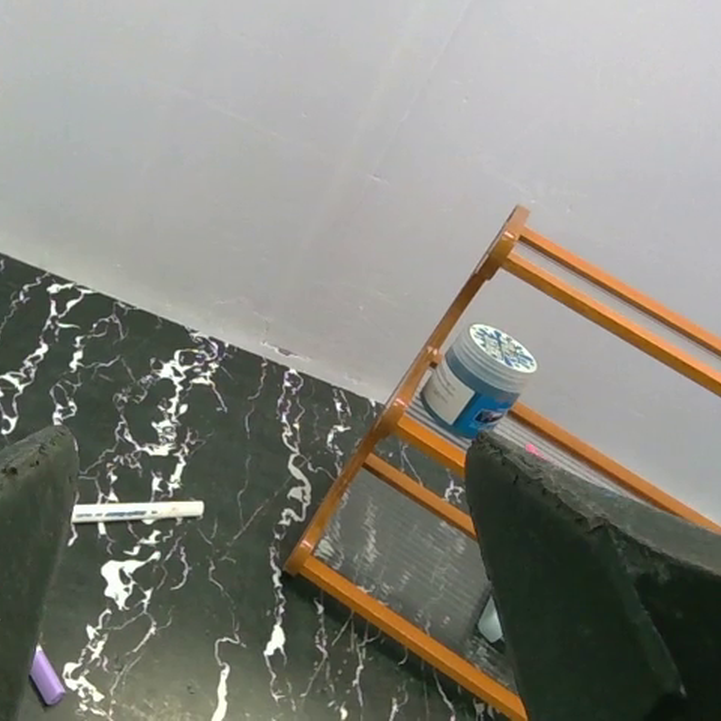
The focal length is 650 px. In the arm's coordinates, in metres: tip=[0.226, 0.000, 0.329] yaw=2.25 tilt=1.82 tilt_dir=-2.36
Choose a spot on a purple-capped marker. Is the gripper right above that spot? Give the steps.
Purple-capped marker: pixel (45, 679)
Spot straight below the gripper: below the picture
Gap right in the picture ≈ -0.015 m
Gap up in the picture ≈ 0.099 m
Picture right, in the arm's axes = (cos(yaw), sin(yaw)) = (cos(2.25), sin(2.25)) = (-0.628, 0.778)
Picture up, in the arm's axes = (-sin(yaw), cos(yaw)) = (-0.778, -0.628)
Move = gap right × picture right + gap up × picture up = -0.015 × (-0.628, 0.778) + 0.099 × (-0.778, -0.628) = (-0.068, -0.074) m
Goal = tip + move = (0.226, 0.000) + (-0.068, -0.074) = (0.158, -0.074) m
Length of the move = √((-0.068)² + (-0.074)²) = 0.100 m
Lined up (within 0.02 m)? 0.100 ≥ 0.02, so no
